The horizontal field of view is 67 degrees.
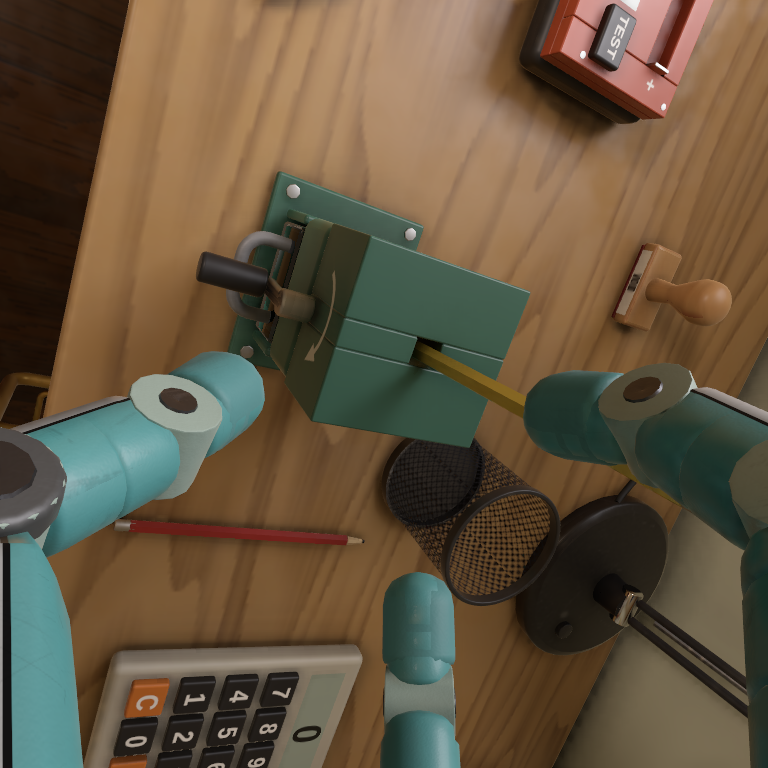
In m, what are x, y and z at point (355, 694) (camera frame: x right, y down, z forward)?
(-0.024, 0.260, 0.482)

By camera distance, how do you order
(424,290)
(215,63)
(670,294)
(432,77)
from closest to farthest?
(424,290), (215,63), (432,77), (670,294)

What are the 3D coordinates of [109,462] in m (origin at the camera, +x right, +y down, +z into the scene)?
(-0.039, 0.011, 0.082)

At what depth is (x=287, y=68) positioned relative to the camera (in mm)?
299

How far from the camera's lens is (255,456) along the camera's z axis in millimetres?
369

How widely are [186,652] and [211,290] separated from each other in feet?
0.805

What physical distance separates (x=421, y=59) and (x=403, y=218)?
87 mm

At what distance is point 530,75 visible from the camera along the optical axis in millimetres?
353

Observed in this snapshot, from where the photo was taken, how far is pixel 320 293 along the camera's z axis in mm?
246

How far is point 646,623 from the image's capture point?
0.600m

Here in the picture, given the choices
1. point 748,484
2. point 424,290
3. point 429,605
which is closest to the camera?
point 748,484

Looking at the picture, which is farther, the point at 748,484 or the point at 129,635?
the point at 129,635

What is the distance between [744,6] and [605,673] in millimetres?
624

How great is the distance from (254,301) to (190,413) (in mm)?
239

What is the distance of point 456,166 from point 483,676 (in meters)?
0.453

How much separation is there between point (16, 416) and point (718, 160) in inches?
46.72

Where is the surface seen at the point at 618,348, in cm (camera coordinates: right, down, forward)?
(18.9, -2.9, 46.2)

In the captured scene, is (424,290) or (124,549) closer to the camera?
(424,290)

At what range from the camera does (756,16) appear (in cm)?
40.3

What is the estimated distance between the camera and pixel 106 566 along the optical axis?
0.355 meters

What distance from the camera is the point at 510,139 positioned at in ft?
1.188

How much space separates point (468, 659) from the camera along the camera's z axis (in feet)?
1.719

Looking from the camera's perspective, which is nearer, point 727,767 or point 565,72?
point 565,72
